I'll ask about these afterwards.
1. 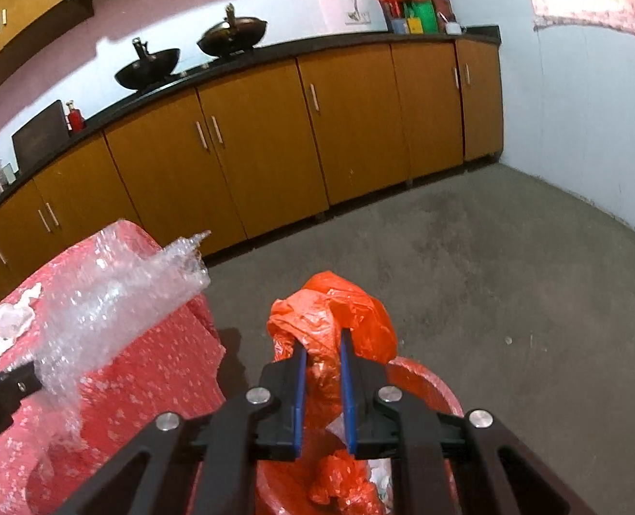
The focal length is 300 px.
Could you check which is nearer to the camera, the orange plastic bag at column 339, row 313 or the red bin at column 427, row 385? Pretty sure it's the orange plastic bag.
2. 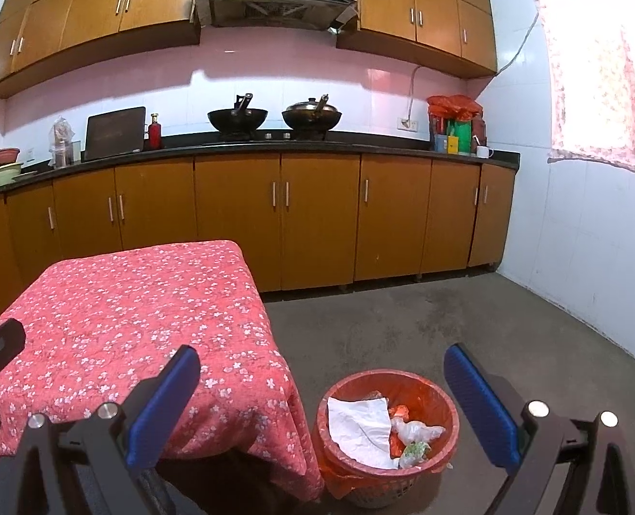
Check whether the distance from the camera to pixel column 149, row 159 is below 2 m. Yes
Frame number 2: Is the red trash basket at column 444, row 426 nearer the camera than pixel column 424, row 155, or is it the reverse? the red trash basket at column 444, row 426
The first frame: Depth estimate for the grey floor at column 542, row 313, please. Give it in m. It's about 0.660 m away.
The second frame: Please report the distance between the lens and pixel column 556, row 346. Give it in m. Estimated at 1.020 m.
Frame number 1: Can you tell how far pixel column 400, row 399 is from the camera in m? 0.074 m.
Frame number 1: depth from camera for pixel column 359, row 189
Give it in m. It's 1.292 m away.
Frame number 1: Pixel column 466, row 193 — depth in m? It's 1.272 m away.
